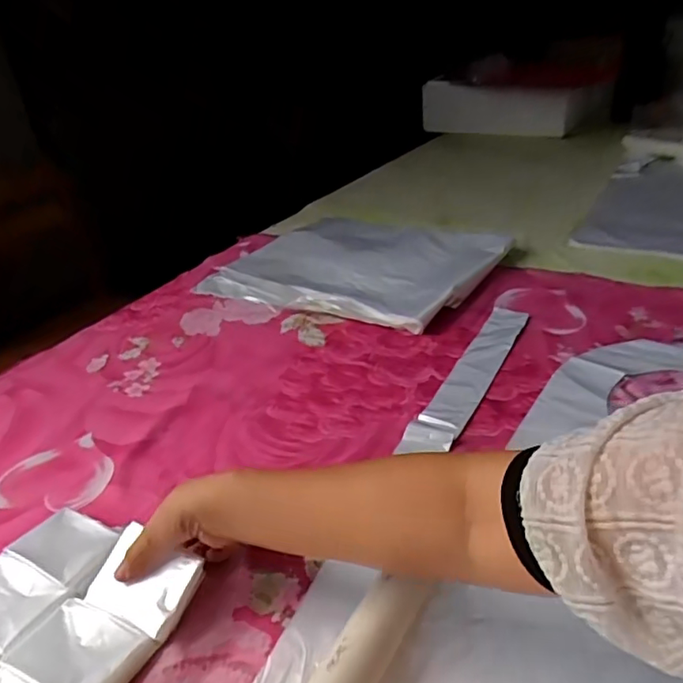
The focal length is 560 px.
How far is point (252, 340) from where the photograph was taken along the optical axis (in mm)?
809

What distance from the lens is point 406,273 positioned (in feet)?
2.97

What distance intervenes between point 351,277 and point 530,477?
65.6 centimetres

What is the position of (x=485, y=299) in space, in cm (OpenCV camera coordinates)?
(21.6, -6.2, 83.8)

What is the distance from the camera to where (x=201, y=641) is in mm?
437

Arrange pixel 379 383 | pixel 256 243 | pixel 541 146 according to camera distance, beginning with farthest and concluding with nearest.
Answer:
1. pixel 541 146
2. pixel 256 243
3. pixel 379 383

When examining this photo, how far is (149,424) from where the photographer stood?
668 mm

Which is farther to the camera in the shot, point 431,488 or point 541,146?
point 541,146

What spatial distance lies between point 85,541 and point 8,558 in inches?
2.47

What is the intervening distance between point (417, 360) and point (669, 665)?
1.641 ft

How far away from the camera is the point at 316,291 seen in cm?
88.1

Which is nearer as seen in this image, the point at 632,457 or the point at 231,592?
the point at 632,457

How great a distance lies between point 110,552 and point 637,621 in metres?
0.42

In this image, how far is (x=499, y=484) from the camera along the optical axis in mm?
327

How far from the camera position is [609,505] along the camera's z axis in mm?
260

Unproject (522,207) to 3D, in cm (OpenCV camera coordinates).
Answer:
(51.5, -38.0, 159.1)

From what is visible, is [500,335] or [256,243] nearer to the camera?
[500,335]

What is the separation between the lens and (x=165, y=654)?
16.78 inches

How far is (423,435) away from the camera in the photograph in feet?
1.98

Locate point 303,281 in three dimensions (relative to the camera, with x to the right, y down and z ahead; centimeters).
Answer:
(-6.1, -9.7, 91.4)

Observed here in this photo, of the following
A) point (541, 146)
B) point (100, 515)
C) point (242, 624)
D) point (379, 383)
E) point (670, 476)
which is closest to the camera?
point (670, 476)

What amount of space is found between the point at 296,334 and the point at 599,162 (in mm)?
1173

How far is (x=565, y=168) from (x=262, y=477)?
1.43 m
